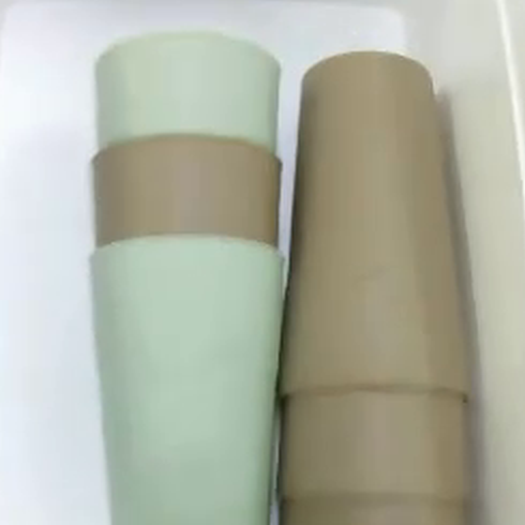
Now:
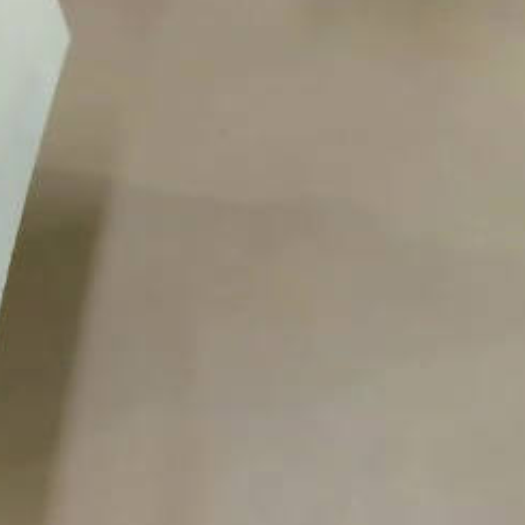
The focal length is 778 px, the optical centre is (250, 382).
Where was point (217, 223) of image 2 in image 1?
hidden
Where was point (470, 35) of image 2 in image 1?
hidden
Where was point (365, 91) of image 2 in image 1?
hidden
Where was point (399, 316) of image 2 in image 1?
hidden
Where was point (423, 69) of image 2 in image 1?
hidden
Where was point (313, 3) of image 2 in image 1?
out of view
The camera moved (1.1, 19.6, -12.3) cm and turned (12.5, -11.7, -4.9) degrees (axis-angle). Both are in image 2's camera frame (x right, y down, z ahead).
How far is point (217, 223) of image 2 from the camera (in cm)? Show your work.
In image 1: hidden, so can't triangulate
Estimated depth ≈ 66.4 cm
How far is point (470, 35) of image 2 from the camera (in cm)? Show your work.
In image 1: hidden, so can't triangulate
Estimated depth ≈ 73.8 cm
